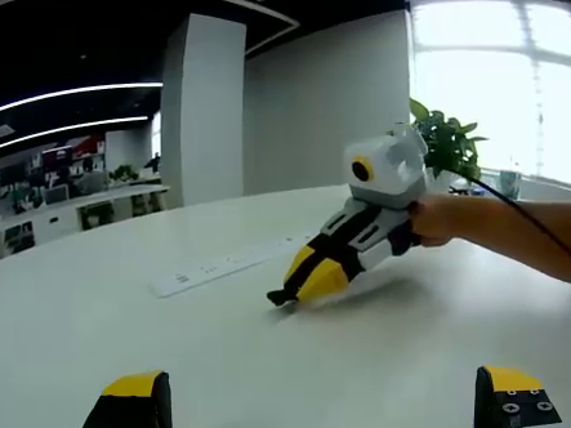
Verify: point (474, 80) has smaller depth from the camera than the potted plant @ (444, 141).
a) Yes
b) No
b) No
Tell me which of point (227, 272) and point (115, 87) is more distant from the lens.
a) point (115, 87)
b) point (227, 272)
a) point (115, 87)
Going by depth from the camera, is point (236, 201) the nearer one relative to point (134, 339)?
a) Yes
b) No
b) No
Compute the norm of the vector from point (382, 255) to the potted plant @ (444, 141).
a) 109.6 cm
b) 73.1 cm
b) 73.1 cm
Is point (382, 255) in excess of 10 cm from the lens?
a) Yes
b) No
a) Yes
